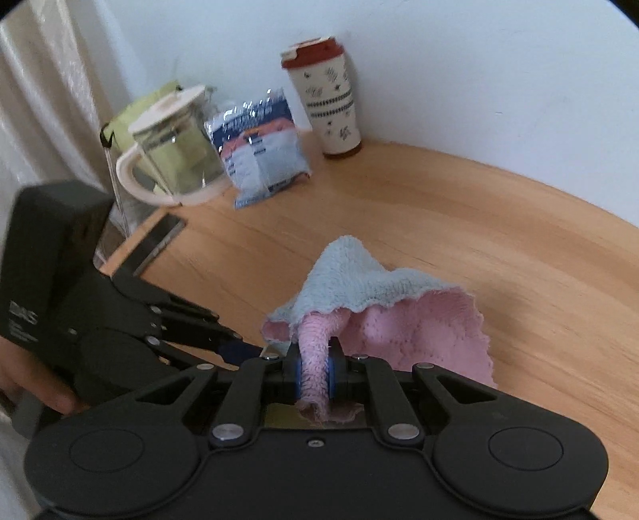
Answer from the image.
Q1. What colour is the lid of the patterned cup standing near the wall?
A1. Reddish brown

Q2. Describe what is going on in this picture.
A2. A black gripper is holding a fluffy pink and pale blue-grey cloth over a light wooden table. Behind it, near a plain pale wall, are a lidded patterned cup, a shiny plastic packet and a clear jug with a white lid. A light curtain hangs on the left, and part of a person's hand shows beside the gripper.

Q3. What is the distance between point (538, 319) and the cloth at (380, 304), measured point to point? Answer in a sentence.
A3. The distance is about 18.3 cm.

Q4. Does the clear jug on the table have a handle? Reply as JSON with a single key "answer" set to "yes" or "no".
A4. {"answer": "yes"}

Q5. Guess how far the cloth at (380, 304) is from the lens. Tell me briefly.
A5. 12.7 cm or so.

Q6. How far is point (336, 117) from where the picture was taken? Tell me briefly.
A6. 37.3 cm, roughly.

